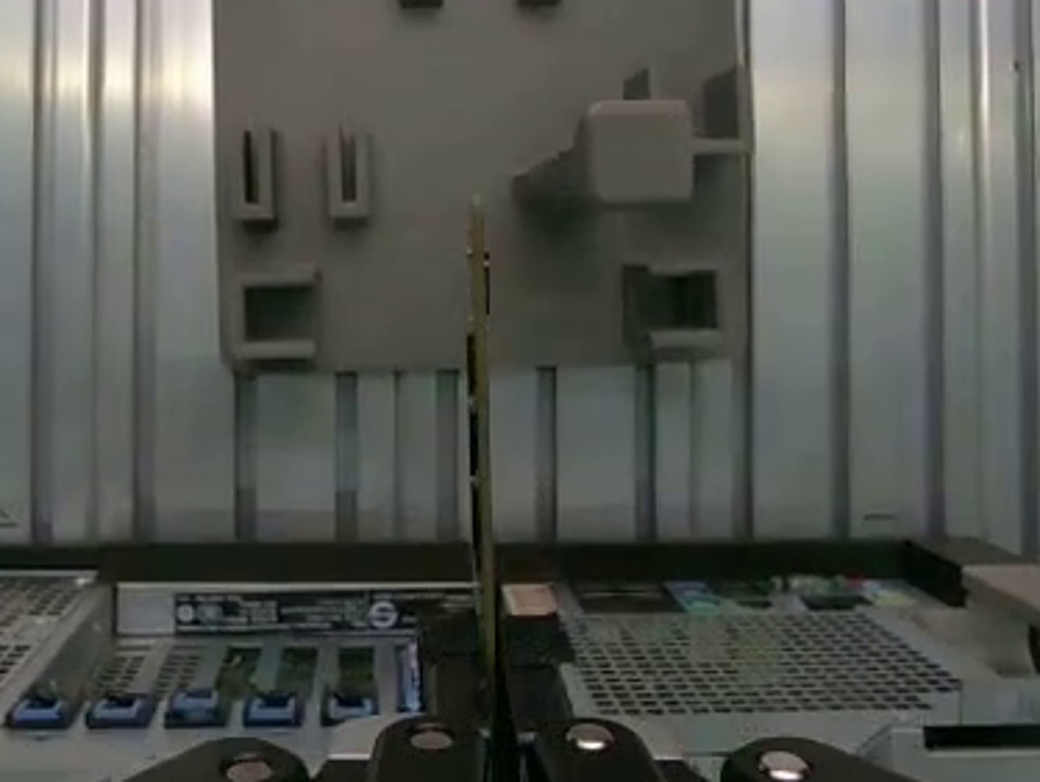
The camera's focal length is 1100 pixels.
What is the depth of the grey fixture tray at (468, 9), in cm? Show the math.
Actual span ~ 20.0 cm
Edge pixels: (215, 98), (746, 87)
Apparent span = sqrt((746 - 215)**2 + (98 - 87)**2) = 531 px
Depth = focal length * actual span / apparent span = 1100 * 20.0 / 531 = 41.4 cm
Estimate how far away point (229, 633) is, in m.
0.397
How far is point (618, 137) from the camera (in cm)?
29.4
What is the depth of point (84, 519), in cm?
42.9
